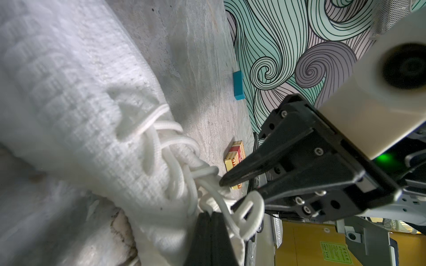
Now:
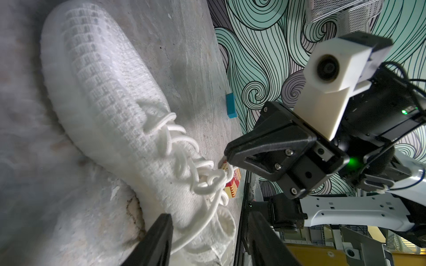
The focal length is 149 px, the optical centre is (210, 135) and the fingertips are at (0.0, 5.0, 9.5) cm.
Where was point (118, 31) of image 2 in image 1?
out of view
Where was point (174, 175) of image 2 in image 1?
[166, 197]
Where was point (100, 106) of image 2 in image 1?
[40, 99]
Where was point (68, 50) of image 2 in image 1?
out of view
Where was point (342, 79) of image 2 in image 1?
out of view
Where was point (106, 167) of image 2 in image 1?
[71, 183]
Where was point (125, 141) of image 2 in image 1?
[88, 155]
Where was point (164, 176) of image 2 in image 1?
[151, 201]
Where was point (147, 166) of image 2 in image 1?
[125, 189]
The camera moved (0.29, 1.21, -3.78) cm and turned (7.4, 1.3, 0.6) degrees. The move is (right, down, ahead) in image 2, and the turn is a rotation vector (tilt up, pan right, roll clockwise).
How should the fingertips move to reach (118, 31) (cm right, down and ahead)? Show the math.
Match in image 1: out of view, so can't triangulate
Depth ≈ 11.6 cm
Right of the camera ≈ -7.1 cm
Down from the camera ≈ -7.6 cm
From the fingertips = (right, down, depth) - fingertips = (-7.1, -7.6, 11.6) - (0.0, 5.0, 9.5) = (-7.1, -12.6, 2.1) cm
Between the fingers? no
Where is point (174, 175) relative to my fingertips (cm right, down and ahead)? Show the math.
Match in image 1: (166, 197)
Lens distortion: small
Corrected for the turn = (166, 197) rotated by (-7.4, -1.3, -0.6) degrees = (160, 222)
Disparity in y = 222 - 175 = 47 px
Pixels from centre = 222 - 135 = 87 px
Depth = (focal length * move down - pixels from centre * move ahead) / disparity = (149 * 1.21 - 87 * (-3.78)) / 47 = (180.29 - (-328.86)) / 47 = 509.15 / 47 = 10.8 cm
Right of the camera ≈ -2.5 cm
Down from the camera ≈ 2.7 cm
From the fingertips = (right, down, depth) - fingertips = (-2.5, 2.7, 10.8) - (0.0, 5.0, 9.5) = (-2.5, -2.3, 1.3) cm
Between the fingers? no
